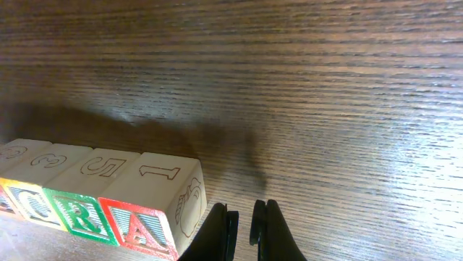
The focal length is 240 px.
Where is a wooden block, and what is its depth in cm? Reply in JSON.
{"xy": [23, 180], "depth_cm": 10.1}
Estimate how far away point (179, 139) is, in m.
0.102
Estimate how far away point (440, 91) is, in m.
0.065
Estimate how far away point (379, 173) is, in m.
0.082
